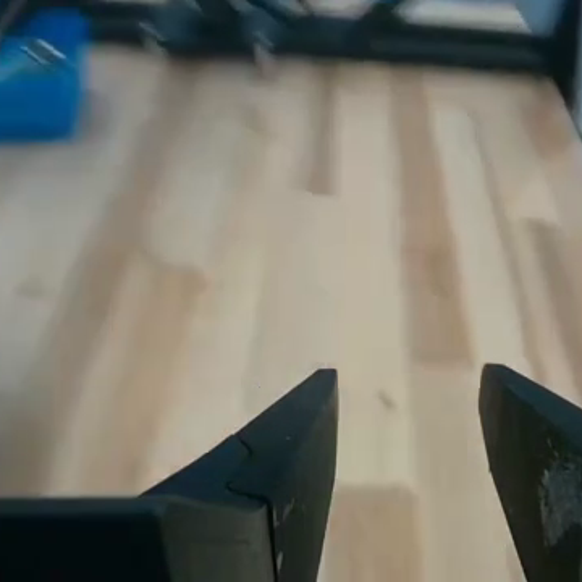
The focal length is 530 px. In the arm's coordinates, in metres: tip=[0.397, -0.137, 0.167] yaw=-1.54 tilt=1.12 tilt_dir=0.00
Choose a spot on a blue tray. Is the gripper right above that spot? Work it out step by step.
Blue tray: at (13, 104)
Going straight down, the gripper lands: below the image
Error right in the image ≈ -0.273 m
Error up in the image ≈ 0.316 m
Image right, in the arm's axes = (cos(yaw), sin(yaw)) = (cos(-1.54), sin(-1.54)) = (0.031, -1.000)
Image up, in the arm's axes = (-sin(yaw), cos(yaw)) = (1.000, 0.031)
Move = error right · image right + error up · image up = -0.273 · (0.031, -1.000) + 0.316 · (1.000, 0.031) = (0.308, 0.283) m
Target = tip + move = (0.397, -0.137) + (0.308, 0.283) = (0.705, 0.146) m
Length of the move = √(0.308² + 0.283²) = 0.418 m
Lined up (within 0.02 m)? 0.418 ≥ 0.02, so no
